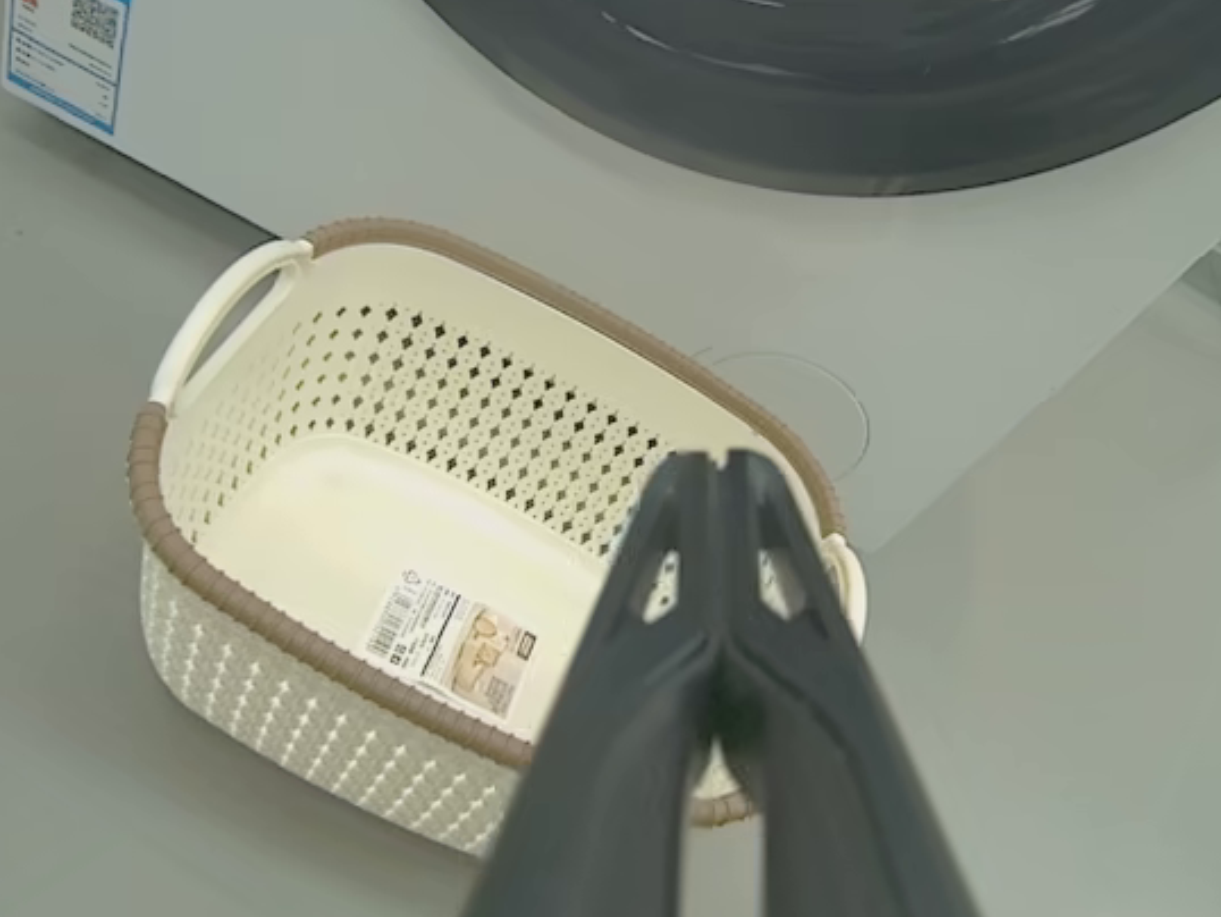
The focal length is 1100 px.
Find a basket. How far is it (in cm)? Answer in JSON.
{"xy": [396, 457], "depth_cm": 58.3}
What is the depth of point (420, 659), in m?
0.52
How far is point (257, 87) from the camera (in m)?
0.57
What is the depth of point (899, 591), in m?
0.71
